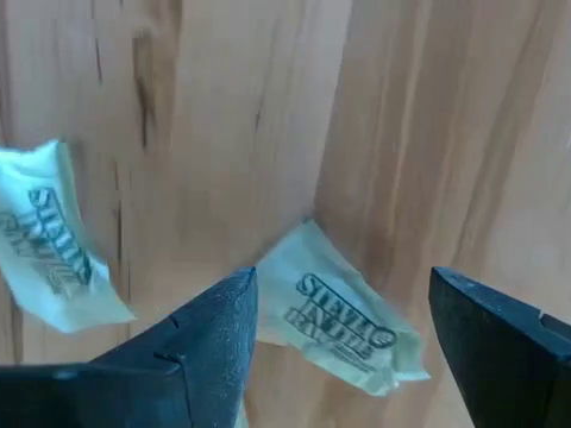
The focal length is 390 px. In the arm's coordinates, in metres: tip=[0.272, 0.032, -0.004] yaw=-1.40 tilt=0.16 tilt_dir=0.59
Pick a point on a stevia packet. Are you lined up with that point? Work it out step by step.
Stevia packet: at (334, 320)
Spot straight below the gripper: (349, 271)
Gap right in the image ≈ -0.005 m
Gap up in the image ≈ -0.015 m
Image right, in the arm's axes = (cos(yaw), sin(yaw)) = (cos(-1.40), sin(-1.40)) = (0.170, -0.985)
Image up, in the arm's axes = (-sin(yaw), cos(yaw)) = (0.985, 0.170)
Move = gap right × image right + gap up × image up = -0.005 × (0.170, -0.985) + (-0.015) × (0.985, 0.170) = (-0.016, 0.002) m
Target = tip + move = (0.272, 0.032) + (-0.016, 0.002) = (0.256, 0.034) m
Distance to move = √((-0.016)² + 0.002²) = 0.016 m
Lined up (within 0.02 m)? 0.016 < 0.02, so yes
